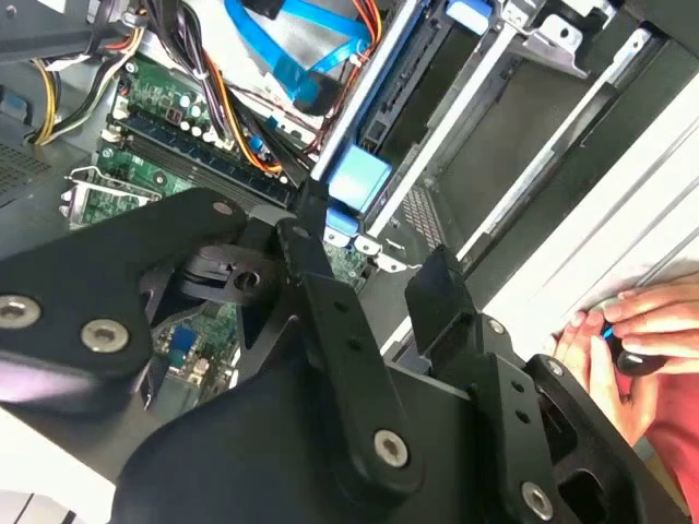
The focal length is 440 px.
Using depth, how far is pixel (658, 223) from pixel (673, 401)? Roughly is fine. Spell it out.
thirty-five centimetres
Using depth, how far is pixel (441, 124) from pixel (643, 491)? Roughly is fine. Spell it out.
fifteen centimetres
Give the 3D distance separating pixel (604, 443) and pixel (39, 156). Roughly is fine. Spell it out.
thirty-eight centimetres
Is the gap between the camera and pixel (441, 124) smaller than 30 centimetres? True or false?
true
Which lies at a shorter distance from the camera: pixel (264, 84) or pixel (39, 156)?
pixel (264, 84)
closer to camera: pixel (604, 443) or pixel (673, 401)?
pixel (604, 443)
